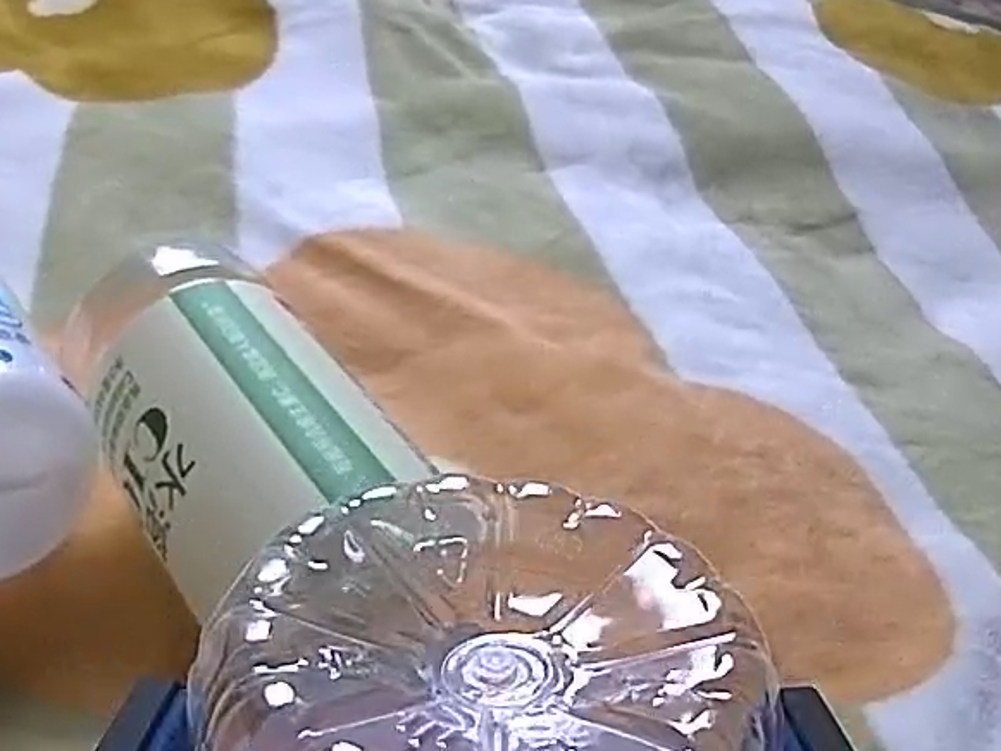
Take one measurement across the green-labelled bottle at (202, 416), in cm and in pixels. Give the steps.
Real size ≈ 5.4 cm
Edges: (115, 473), (316, 344)
Apparent size = √((316 − 115)² + (473 − 344)²) = 239 px
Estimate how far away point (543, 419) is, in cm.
31.7
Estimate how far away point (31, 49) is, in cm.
46.8
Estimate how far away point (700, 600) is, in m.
0.109
